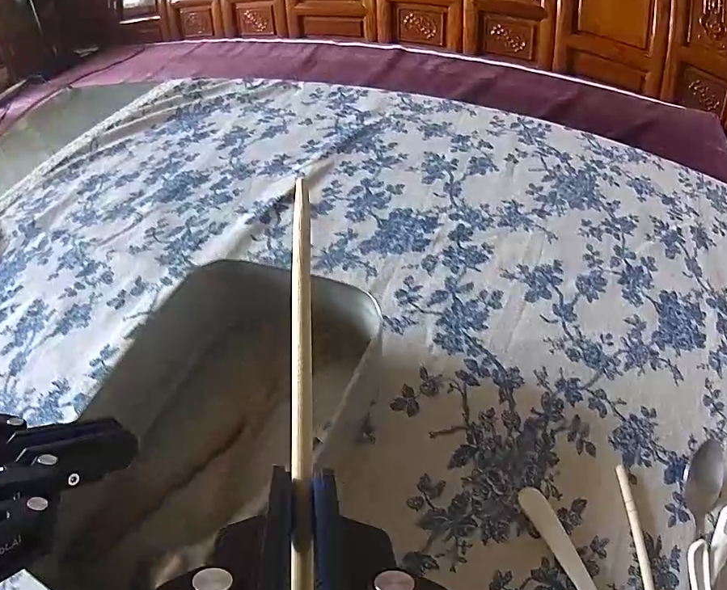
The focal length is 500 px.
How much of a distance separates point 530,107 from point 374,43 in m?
0.50

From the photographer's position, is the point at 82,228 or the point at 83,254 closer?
the point at 83,254

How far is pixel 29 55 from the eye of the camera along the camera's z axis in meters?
1.29

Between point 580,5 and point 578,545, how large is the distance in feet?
3.74

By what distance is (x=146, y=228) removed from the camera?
1.352ft

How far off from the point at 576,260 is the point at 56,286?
1.399 ft

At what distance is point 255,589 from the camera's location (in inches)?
2.86

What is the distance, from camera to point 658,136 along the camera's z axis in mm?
790

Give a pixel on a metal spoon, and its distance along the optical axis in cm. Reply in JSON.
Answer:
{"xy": [704, 477], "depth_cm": 22.4}

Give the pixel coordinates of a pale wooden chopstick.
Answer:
(301,318)

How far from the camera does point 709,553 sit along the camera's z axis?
197 millimetres

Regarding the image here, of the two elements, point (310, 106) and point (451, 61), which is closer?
point (310, 106)

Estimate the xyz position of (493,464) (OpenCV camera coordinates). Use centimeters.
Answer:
(7.2, 8.8, 25.0)

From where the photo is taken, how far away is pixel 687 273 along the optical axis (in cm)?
36.1

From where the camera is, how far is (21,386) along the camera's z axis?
289mm

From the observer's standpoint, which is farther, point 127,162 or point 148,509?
point 127,162

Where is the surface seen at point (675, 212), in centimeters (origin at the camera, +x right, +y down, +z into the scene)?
(31.5, -9.2, 42.6)

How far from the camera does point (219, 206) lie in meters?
0.43

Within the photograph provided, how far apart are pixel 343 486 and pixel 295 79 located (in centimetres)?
91.6
